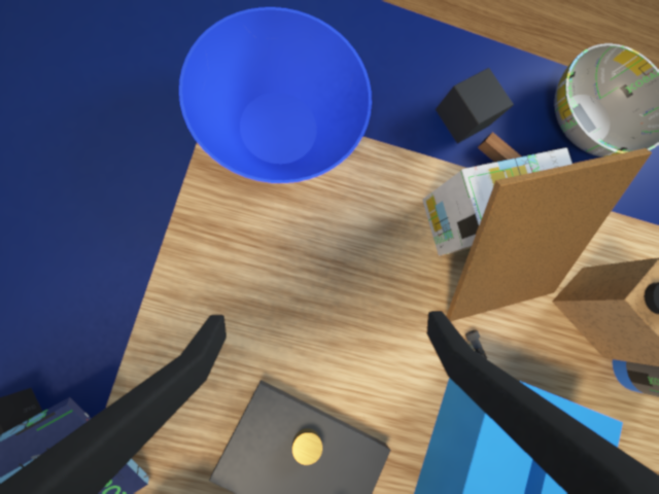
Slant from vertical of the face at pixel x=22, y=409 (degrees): 0
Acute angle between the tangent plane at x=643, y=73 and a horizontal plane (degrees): 79
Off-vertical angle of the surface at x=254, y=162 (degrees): 37
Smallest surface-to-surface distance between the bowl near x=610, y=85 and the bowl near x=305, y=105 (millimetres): 200
